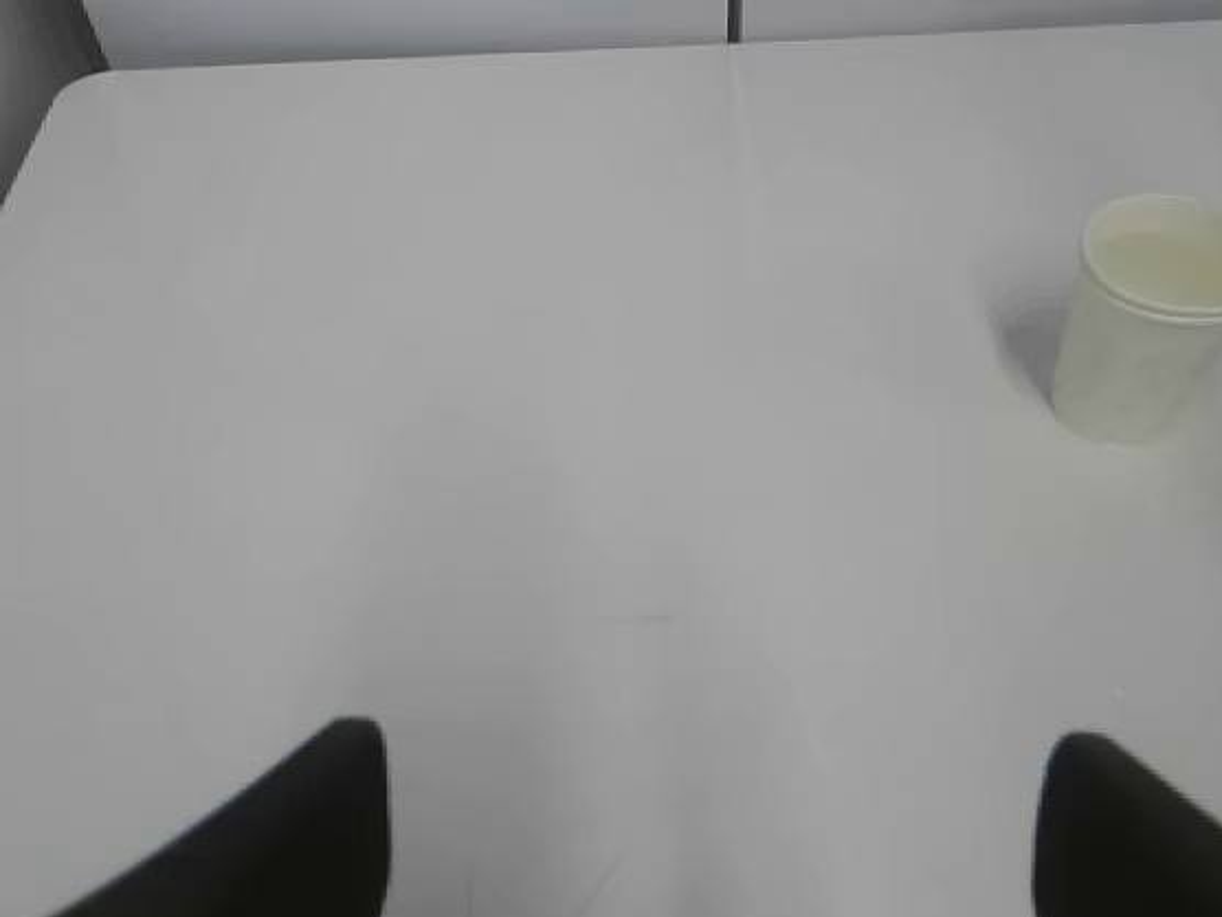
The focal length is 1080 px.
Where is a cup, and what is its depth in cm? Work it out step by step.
Pixel: (1174, 273)
Opposite edges: (1137, 442), (1188, 199)
Size in the image = √((1188 - 1137)² + (442 - 199)²) = 248 px
Real size ≈ 9.6 cm
Depth = focal length · real size / size in the image = 1080 · 9.6 / 248 = 41.8 cm
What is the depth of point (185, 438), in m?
0.445
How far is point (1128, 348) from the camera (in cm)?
40.4
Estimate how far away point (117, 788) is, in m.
0.349
